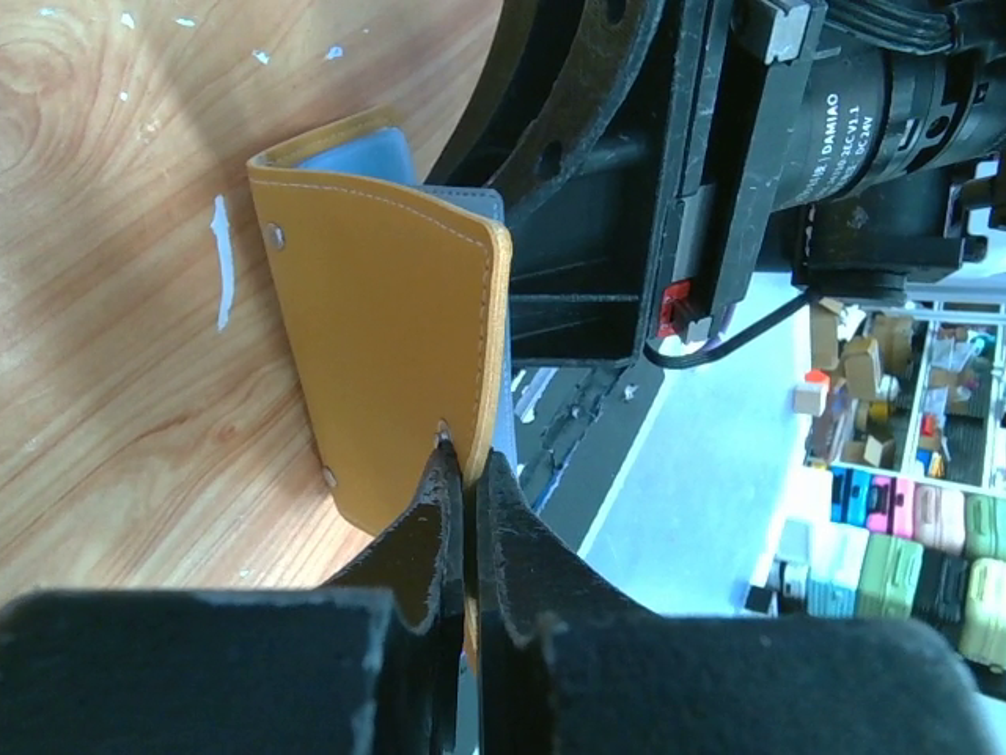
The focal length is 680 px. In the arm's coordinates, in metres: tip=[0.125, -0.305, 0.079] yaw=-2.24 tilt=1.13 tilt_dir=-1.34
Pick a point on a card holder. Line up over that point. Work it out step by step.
Card holder: pixel (390, 260)
Going straight down, the gripper lands at: (383, 447)
Error right in the image ≈ -0.017 m
Error up in the image ≈ 0.043 m
Image right, in the arm's axes = (cos(yaw), sin(yaw)) = (cos(-2.24), sin(-2.24)) = (-0.620, -0.784)
Image up, in the arm's axes = (-sin(yaw), cos(yaw)) = (0.784, -0.620)
Move = error right * image right + error up * image up = -0.017 * (-0.620, -0.784) + 0.043 * (0.784, -0.620) = (0.044, -0.013) m
Goal = tip + move = (0.125, -0.305) + (0.044, -0.013) = (0.169, -0.318) m
Distance to move = sqrt(0.044^2 + (-0.013)^2) = 0.046 m
Lined up before moving (within 0.02 m)? 0.046 >= 0.02, so no
